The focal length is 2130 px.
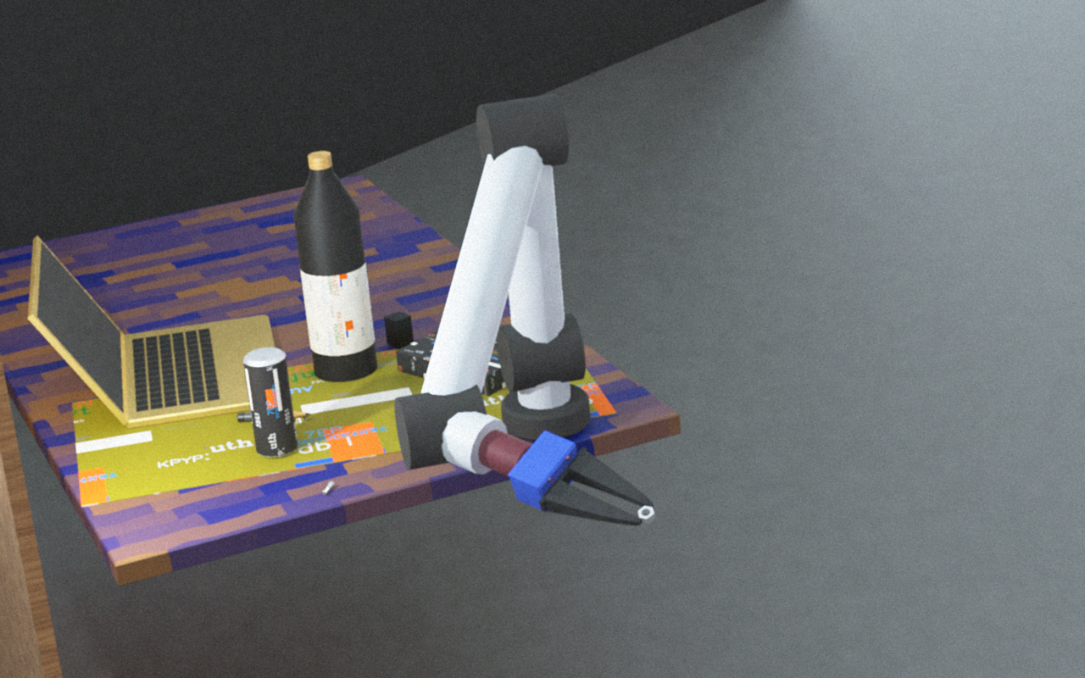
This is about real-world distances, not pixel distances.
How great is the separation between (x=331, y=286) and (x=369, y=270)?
0.451 metres

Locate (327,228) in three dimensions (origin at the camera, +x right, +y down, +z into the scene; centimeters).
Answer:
(-28.4, -14.6, 281.4)

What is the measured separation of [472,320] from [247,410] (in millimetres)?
502

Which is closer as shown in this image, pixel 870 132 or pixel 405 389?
pixel 405 389

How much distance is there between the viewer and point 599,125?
6255mm

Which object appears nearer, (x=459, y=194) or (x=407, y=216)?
(x=407, y=216)

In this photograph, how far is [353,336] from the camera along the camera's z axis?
287.9cm

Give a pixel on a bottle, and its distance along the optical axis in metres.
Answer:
(334, 276), 2.840 metres

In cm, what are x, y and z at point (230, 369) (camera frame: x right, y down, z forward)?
(-43.1, 4.3, 293.9)

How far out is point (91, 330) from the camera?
293.7 cm

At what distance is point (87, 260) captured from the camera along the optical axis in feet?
11.284

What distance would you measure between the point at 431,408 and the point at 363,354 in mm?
505

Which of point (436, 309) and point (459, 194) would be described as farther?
point (459, 194)

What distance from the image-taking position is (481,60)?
20.815ft

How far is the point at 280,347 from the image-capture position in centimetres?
303.6

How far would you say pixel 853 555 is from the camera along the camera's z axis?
3760 mm

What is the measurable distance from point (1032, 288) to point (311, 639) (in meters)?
2.026

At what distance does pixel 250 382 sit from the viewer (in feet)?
8.709

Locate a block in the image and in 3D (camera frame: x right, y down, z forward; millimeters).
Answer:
(398, 330), at (-201, -12, 2983)
